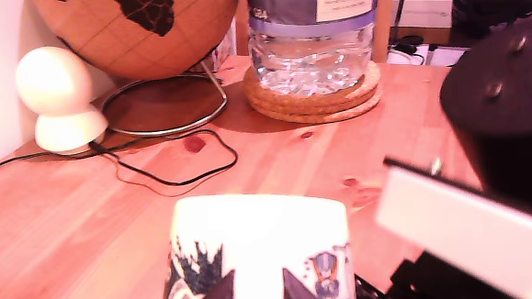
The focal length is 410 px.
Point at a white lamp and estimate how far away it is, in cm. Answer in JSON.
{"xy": [60, 94], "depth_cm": 46.7}
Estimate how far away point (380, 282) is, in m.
0.317
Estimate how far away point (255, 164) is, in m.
0.465
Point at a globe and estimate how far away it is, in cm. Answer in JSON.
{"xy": [136, 11], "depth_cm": 42.6}
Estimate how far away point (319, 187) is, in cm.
42.2
